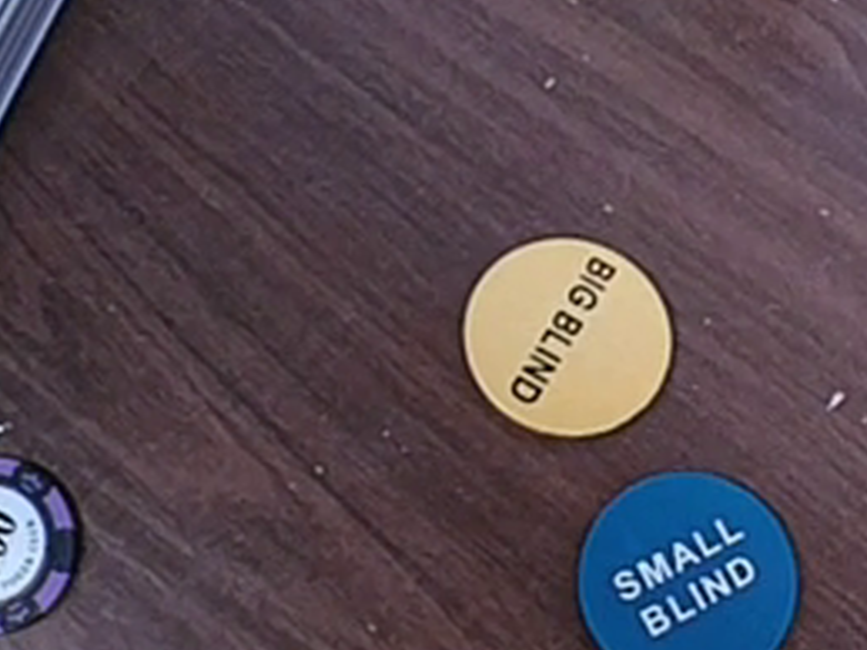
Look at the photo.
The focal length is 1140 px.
Question: Let's figure out how wide the yellow button at <567, 336> is.
Answer: About 5 cm

Question: Looking at this photo, what's the depth of the yellow button at <567, 336>?
Answer: About 25 cm

